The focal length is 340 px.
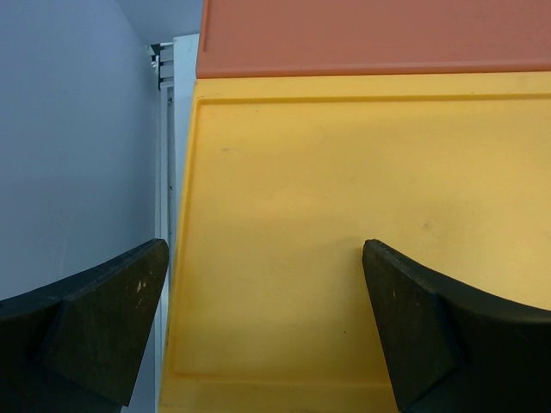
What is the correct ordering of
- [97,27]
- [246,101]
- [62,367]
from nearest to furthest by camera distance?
[62,367] → [246,101] → [97,27]

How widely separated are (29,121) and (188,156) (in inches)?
6.90

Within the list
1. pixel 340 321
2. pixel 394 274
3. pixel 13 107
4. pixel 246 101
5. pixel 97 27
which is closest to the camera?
pixel 394 274

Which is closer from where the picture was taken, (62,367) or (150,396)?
(62,367)

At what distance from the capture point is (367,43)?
18.3 centimetres

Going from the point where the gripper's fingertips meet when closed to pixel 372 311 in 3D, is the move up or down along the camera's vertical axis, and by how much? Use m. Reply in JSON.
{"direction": "down", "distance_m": 0.027}

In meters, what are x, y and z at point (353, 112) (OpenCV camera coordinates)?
(0.039, -0.051, 0.173)

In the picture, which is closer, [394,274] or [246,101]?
[394,274]

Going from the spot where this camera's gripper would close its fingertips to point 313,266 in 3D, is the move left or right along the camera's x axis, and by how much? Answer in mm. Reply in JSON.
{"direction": "right", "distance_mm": 22}

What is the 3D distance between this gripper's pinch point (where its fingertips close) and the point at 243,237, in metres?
0.01

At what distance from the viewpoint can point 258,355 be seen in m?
0.14

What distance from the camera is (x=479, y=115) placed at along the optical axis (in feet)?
0.55

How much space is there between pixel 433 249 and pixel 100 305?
0.440 ft

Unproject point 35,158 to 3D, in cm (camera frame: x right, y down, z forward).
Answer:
(-18.8, -4.1, 25.8)

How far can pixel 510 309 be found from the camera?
71 mm

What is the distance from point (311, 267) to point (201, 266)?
0.05 meters

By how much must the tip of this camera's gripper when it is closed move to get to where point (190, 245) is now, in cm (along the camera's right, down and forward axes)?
(-3.5, 0.0, 0.8)

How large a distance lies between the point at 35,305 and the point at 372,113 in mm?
159

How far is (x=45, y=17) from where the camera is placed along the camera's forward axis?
28.1cm

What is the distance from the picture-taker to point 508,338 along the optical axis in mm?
56

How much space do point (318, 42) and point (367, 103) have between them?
0.05 metres

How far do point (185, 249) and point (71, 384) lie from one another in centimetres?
7.9

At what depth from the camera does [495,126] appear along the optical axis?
0.544 ft

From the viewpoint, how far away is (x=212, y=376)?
14.1 centimetres

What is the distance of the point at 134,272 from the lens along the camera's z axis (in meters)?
0.12

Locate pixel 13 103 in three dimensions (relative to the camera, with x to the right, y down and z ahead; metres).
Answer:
(-0.192, -0.078, 0.241)
